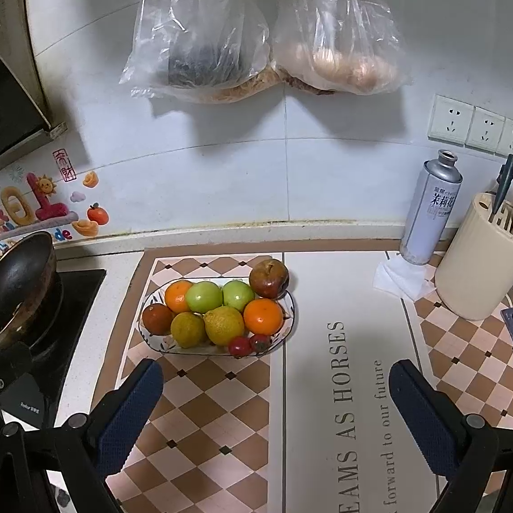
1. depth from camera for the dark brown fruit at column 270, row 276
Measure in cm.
42.7 cm, roughly.
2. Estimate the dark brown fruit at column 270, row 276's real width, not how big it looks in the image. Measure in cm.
6.1 cm, roughly.
